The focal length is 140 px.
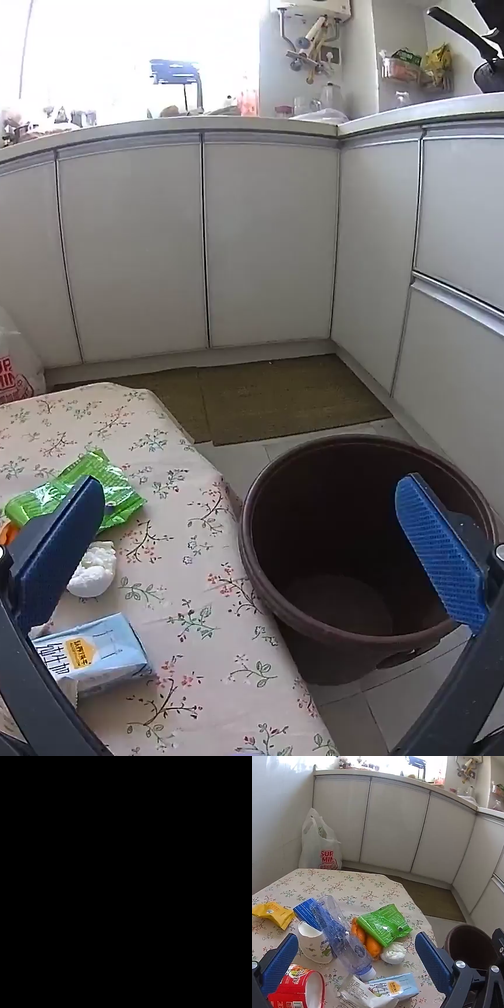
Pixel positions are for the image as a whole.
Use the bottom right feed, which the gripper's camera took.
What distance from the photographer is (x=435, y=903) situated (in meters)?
0.988

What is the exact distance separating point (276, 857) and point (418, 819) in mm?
926

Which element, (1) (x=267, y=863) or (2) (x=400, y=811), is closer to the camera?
(1) (x=267, y=863)

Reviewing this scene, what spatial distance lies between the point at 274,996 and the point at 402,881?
111.0 centimetres

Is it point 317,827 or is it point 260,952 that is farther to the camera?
point 317,827

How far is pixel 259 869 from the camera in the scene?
501 mm

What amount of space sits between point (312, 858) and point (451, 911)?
1027 millimetres

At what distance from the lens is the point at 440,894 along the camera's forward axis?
3.653 feet

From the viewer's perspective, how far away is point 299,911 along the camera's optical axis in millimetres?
256

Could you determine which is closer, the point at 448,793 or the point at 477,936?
the point at 477,936

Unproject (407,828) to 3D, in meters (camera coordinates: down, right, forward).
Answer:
(-0.373, 0.217, 0.951)

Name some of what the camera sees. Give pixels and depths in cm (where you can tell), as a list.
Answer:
- red cup [299, 996]: 11.7 cm
- tabletop [335, 882]: 50.7 cm
- brown bucket [469, 945]: 41.5 cm
- yellow packet [273, 914]: 28.0 cm
- white paper cup [312, 945]: 22.1 cm
- clear bottle [341, 934]

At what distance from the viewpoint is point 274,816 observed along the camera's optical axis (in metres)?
0.523

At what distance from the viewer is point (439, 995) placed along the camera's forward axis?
0.730ft

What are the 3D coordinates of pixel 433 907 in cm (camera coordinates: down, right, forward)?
(16.9, 39.1, 94.2)

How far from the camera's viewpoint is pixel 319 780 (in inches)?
30.49

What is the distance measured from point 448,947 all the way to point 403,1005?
0.604ft

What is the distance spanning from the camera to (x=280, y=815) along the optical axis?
573 millimetres
